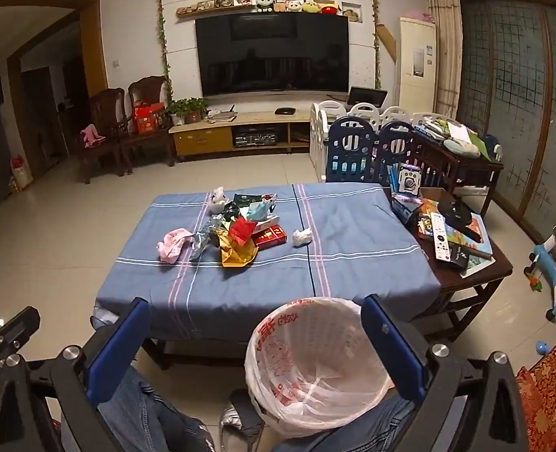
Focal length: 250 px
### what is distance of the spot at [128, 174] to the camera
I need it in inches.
92.9 in

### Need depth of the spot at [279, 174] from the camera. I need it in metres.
2.201 m

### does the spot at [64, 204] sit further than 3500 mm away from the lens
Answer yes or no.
No

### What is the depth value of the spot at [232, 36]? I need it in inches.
83.6 in

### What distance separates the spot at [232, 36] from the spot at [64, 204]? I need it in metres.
2.536 m

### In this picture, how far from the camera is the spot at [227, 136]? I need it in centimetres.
239.7 cm

